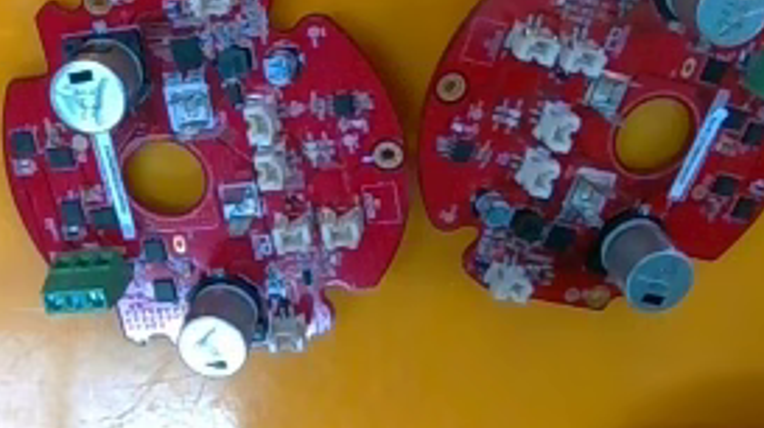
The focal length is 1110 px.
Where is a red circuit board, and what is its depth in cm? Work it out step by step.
Pixel: (328, 135)
Edge pixels: (6, 158), (404, 158)
Apparent span = 404 - 6 = 398 px
Physical span ≈ 9.0 cm
Distance = focal length · physical span / apparent span = 1110 · 9.0 / 398 = 25.1 cm
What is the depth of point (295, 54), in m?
0.229
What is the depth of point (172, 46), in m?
0.234
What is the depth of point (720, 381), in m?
0.278
